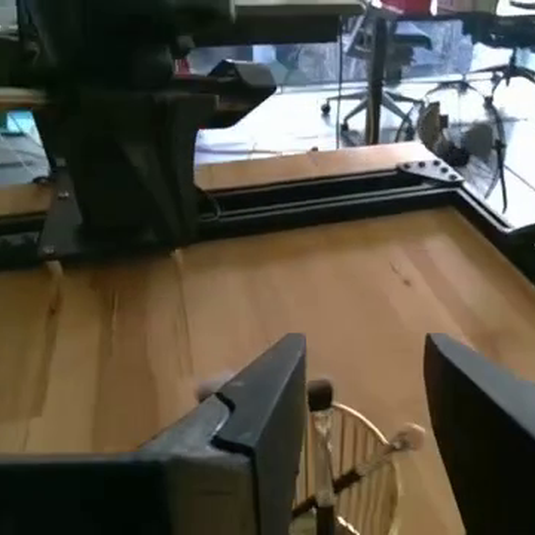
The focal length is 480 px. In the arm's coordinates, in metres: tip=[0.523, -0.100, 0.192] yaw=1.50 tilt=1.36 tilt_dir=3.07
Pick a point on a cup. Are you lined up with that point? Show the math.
Cup: at (354, 445)
Where the gripper would land if lowered straight down: below the picture
Gap right in the picture: about 0.006 m
Gap up in the picture: about 0.112 m
Picture right, in the arm's axes = (cos(yaw), sin(yaw)) = (cos(1.50), sin(1.50)) = (0.071, 0.997)
Picture up, in the arm's axes = (-sin(yaw), cos(yaw)) = (-0.997, 0.071)
Move = gap right * picture right + gap up * picture up = 0.006 * (0.071, 0.997) + 0.112 * (-0.997, 0.071) = (-0.111, 0.014) m
New position = tip + move = (0.523, -0.100) + (-0.111, 0.014) = (0.412, -0.086) m
Distance to move = sqrt((-0.111)^2 + 0.014^2) = 0.112 m
Lined up (within 0.02 m)? 0.112 >= 0.02, so no
